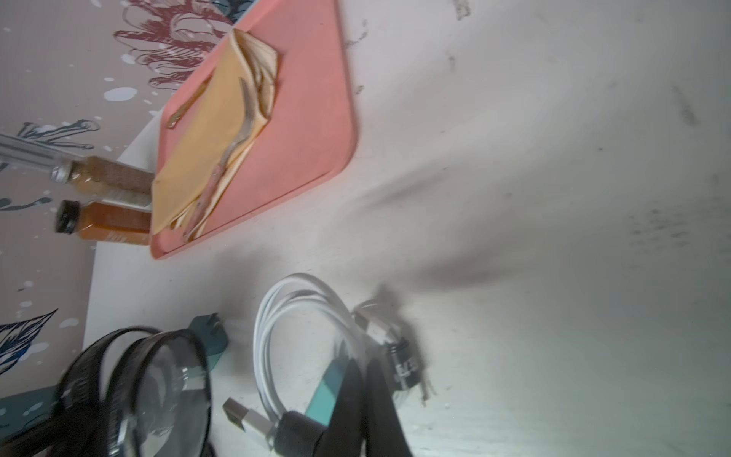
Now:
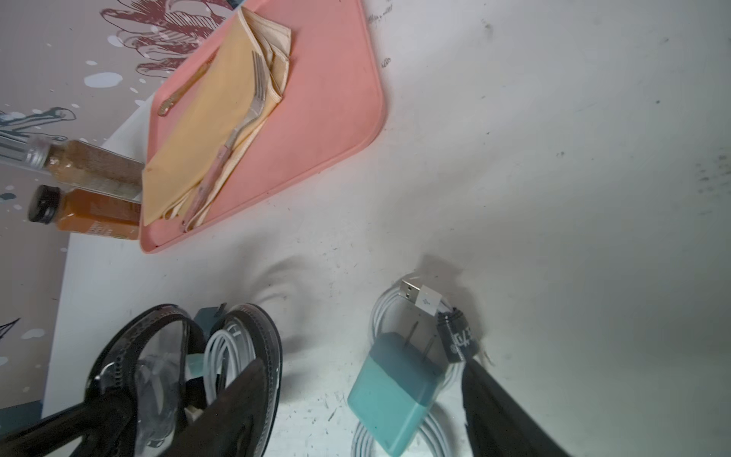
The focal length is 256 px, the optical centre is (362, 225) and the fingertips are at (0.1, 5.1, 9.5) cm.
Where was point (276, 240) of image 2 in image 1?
[261, 257]
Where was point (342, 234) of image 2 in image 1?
[315, 256]
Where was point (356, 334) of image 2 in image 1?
[322, 352]
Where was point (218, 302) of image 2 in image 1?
[211, 311]
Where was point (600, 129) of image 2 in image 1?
[544, 173]
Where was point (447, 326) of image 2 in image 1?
[393, 355]
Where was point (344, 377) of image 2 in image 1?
[311, 390]
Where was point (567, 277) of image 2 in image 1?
[503, 317]
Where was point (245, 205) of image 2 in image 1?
[236, 221]
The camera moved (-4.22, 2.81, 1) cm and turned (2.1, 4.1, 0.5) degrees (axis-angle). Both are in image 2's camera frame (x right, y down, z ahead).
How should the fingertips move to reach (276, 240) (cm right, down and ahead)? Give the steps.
Match in image 1: (261, 257)
Lens distortion: small
Without the rotation = (261, 257) rotated by (-2.1, -4.1, -0.5) degrees = (239, 269)
Disparity in x = 239 - 276 = -37 px
Pixels from centre = 239 - 362 = -123 px
Depth = (focal length * move right - pixels from centre * move ahead) / disparity = (256 * (-4.22) - (-123) * 1) / (-37) = (-1080.32 - (-123)) / (-37) = -957.32 / (-37) = 25.9 cm
Right of the camera = (x - centre x) * depth / focal length = (276 - 362) * 25.9 / 256 = -8.7 cm
Down from the camera = (y - centre y) * depth / focal length = (240 - 225) * 25.9 / 256 = 1.5 cm
Offset = (right, down, depth) - fingertips = (-8.7, 1.5, 25.9) - (0.1, 5.1, 9.5) = (-8.8, -3.6, 16.4) cm
Between the fingers? no
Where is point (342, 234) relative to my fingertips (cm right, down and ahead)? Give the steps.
Match in image 1: (315, 256)
Lens distortion: small
Without the rotation = (315, 256) rotated by (-2.1, -4.1, -0.5) degrees = (296, 267)
Disparity in x = 296 - 342 = -46 px
Pixels from centre = 296 - 362 = -66 px
Depth = (focal length * move right - pixels from centre * move ahead) / disparity = (256 * (-4.22) - (-66) * 1) / (-46) = (-1080.32 - (-66)) / (-46) = -1014.32 / (-46) = 22.1 cm
Right of the camera = (x - centre x) * depth / focal length = (342 - 362) * 22.1 / 256 = -1.7 cm
Down from the camera = (y - centre y) * depth / focal length = (234 - 225) * 22.1 / 256 = 0.8 cm
Offset = (right, down, depth) - fingertips = (-1.7, 0.8, 22.1) - (0.1, 5.1, 9.5) = (-1.8, -4.3, 12.6) cm
Between the fingers? no
